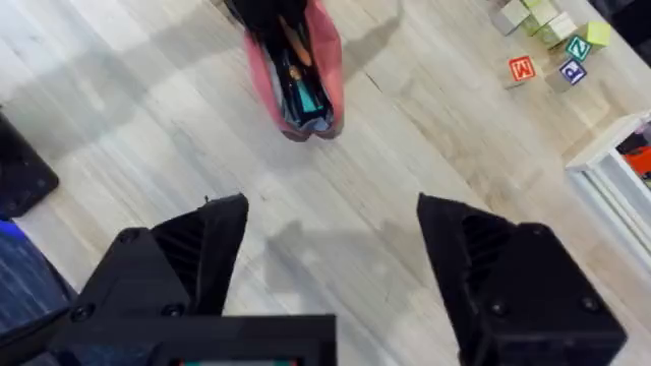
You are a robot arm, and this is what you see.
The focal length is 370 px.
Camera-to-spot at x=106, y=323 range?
Roughly 10.2 cm
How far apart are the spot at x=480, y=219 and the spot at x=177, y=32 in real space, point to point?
Roughly 46.8 cm
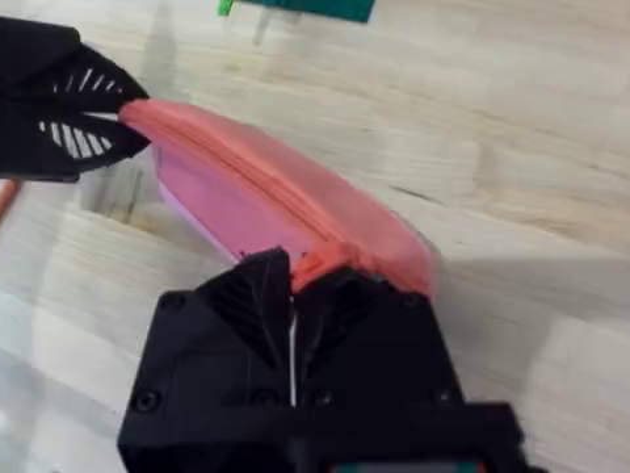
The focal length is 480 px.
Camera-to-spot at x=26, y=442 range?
Roughly 37.9 cm
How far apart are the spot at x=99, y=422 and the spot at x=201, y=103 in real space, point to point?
Roughly 26.3 cm
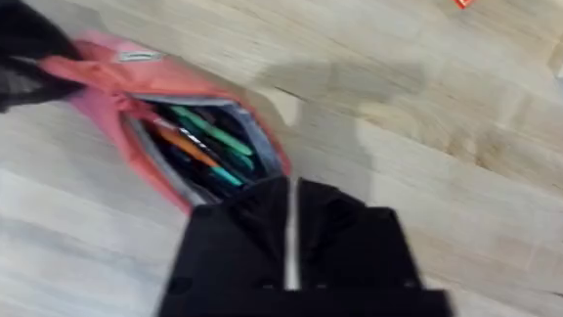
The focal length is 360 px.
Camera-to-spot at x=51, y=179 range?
Roughly 38.5 cm
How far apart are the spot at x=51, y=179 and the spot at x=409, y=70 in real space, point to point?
Roughly 39.3 cm
